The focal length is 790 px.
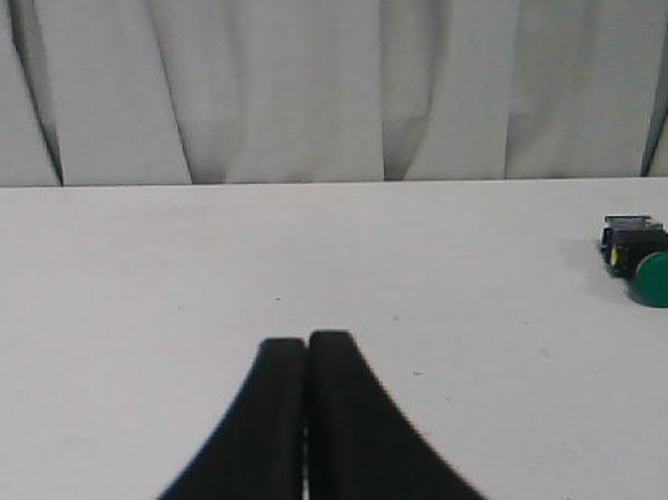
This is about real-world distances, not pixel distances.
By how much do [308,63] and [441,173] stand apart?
0.487 ft

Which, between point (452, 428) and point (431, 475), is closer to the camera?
point (431, 475)

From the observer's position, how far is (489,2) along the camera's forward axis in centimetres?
59.5

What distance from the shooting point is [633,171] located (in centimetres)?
66.8

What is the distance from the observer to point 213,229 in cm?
67.7

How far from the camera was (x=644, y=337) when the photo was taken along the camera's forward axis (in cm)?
54.4

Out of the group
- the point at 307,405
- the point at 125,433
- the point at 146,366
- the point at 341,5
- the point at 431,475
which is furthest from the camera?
the point at 341,5

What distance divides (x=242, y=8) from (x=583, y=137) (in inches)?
11.86

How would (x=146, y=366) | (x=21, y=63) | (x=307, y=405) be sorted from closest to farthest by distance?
(x=307, y=405), (x=146, y=366), (x=21, y=63)

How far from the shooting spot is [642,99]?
0.637 metres

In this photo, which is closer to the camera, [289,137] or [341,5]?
[341,5]

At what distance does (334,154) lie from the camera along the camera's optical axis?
679mm

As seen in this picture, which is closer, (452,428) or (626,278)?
(452,428)

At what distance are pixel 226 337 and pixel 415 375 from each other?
12.9 centimetres

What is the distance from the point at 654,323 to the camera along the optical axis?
1.832ft

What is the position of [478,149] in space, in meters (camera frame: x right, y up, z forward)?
(0.121, 0.085, 0.663)

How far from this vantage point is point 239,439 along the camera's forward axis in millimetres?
89

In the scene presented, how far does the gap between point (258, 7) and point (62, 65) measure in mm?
172

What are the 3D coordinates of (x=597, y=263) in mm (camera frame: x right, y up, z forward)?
(211, -11, 641)

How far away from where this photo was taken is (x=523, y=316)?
573 mm

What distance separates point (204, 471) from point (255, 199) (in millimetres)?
651

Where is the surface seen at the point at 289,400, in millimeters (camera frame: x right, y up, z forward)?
(-6, -19, 99)

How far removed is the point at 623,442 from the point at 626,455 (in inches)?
0.42
